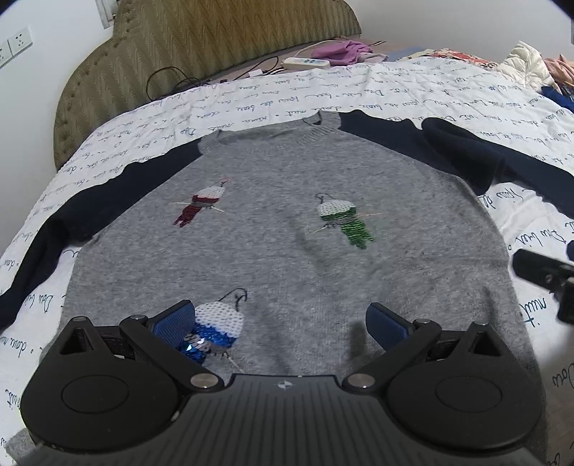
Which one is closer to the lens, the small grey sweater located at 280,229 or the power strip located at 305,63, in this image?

small grey sweater

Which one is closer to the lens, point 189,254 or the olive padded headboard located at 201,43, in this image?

point 189,254

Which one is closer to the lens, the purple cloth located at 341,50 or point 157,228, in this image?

point 157,228

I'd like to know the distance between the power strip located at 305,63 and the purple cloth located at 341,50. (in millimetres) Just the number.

156

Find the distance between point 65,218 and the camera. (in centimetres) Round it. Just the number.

24

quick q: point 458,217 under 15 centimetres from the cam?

no

